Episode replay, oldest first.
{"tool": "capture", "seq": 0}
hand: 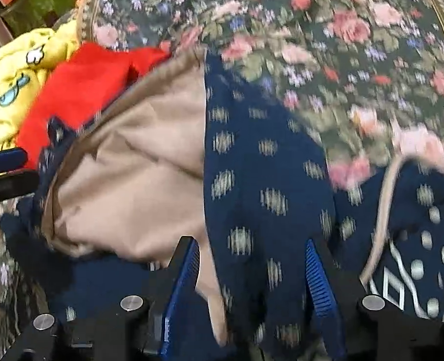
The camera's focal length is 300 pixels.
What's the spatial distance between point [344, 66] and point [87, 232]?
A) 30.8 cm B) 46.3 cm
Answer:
A
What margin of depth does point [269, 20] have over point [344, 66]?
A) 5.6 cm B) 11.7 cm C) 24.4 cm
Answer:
A
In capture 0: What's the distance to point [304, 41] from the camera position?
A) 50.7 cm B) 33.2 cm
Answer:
B
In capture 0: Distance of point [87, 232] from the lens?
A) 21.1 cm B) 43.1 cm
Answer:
A
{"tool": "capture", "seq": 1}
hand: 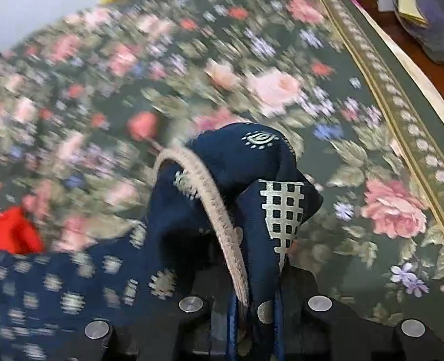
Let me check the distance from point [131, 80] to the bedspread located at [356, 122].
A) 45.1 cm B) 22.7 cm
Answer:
B
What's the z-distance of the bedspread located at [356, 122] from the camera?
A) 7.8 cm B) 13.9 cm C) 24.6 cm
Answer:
C
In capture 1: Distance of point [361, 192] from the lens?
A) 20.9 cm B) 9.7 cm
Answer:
A
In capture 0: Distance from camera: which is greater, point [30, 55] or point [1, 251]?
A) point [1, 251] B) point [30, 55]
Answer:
B
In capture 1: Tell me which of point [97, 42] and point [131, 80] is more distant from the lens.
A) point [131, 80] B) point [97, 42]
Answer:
B
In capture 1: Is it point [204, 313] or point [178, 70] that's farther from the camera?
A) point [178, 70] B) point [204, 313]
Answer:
A
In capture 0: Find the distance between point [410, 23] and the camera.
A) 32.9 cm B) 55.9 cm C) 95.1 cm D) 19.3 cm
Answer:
A
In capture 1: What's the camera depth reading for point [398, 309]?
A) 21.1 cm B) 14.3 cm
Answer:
B
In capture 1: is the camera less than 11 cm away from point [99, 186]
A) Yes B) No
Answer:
B
